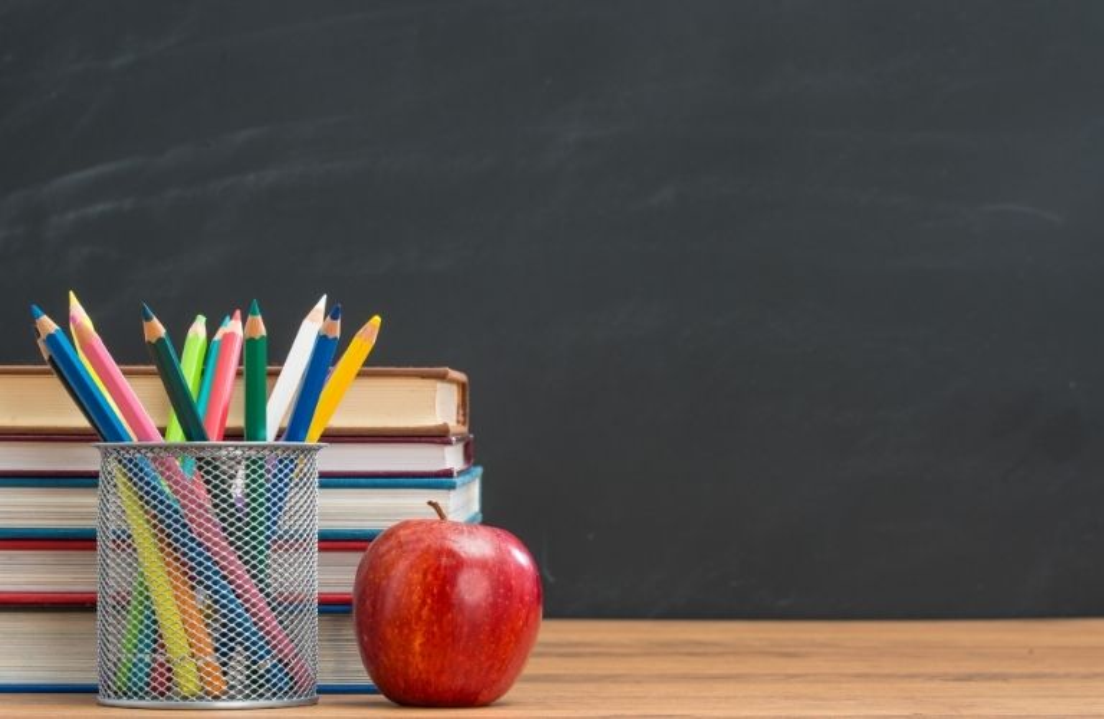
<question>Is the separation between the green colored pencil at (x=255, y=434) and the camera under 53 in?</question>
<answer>Yep.</answer>
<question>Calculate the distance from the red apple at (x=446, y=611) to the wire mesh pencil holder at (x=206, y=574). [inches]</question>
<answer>3.7 in.</answer>
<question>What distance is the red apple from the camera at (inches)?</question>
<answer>37.5 in.</answer>
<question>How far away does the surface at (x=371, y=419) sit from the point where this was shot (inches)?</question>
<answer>40.5 in.</answer>
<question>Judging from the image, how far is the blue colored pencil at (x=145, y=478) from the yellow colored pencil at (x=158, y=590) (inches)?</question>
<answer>1.7 in.</answer>
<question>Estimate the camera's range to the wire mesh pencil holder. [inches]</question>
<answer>37.9 in.</answer>
